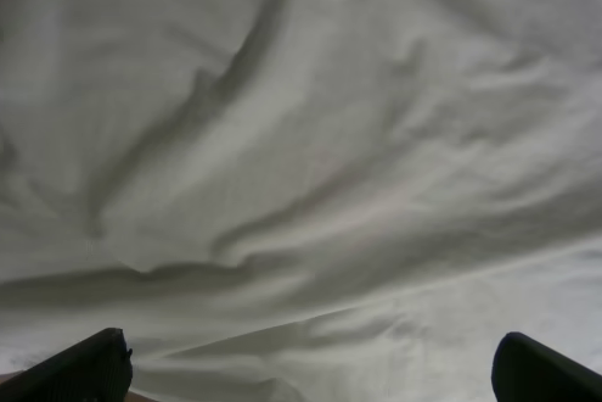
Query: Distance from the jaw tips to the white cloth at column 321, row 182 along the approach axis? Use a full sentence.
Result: Depth-wise, along the approach, the white cloth at column 321, row 182 lies in front of the fingers by 13.7 centimeters.
